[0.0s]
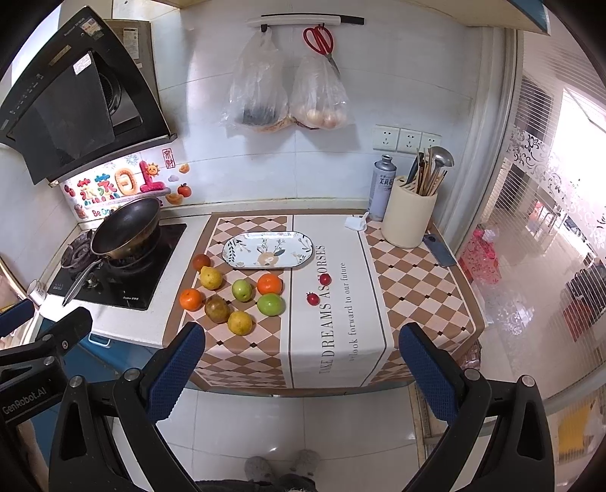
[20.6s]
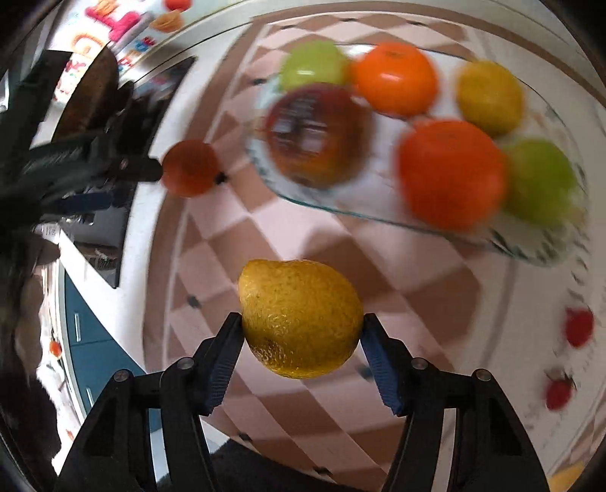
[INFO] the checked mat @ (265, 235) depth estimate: 17.7 centimetres
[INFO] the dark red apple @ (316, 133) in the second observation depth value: 9.7 centimetres
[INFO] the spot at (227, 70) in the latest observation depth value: 21.6 centimetres
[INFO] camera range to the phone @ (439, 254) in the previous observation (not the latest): 69.1 centimetres
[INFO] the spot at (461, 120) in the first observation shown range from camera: 58.7 centimetres
